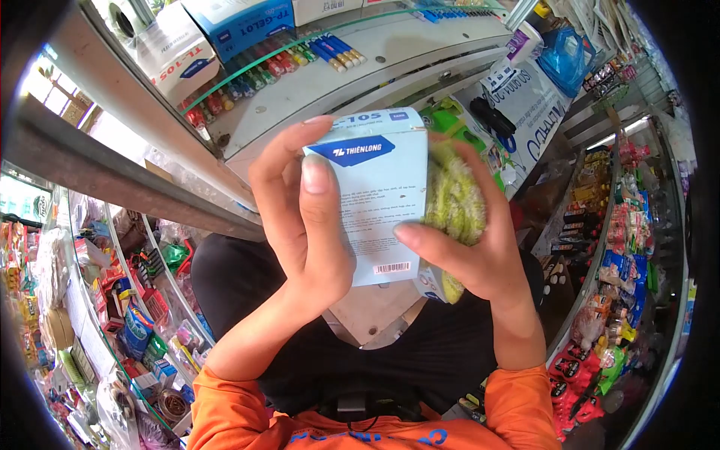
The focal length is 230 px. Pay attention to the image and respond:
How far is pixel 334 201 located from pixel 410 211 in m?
0.051

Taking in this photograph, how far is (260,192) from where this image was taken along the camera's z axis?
119 millimetres

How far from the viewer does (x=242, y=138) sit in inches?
6.25

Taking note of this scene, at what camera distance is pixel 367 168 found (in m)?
0.121

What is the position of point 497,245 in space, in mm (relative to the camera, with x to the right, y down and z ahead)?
(105, 14, 143)

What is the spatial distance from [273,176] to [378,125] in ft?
0.197

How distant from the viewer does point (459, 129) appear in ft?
1.083

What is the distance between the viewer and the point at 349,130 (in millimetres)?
109

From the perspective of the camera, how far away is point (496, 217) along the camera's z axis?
141 mm

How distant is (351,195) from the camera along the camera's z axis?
13.4cm

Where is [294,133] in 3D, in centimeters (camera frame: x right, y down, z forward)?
(-2.8, -4.5, 10.3)

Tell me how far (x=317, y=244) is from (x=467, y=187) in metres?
0.098

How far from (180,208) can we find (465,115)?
432mm

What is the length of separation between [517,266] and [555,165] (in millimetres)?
2015

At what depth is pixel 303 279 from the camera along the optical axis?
0.151m

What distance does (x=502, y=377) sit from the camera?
233 mm

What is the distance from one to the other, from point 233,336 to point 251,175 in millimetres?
210

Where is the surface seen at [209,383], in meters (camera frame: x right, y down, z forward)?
(-0.183, 0.202, 0.202)
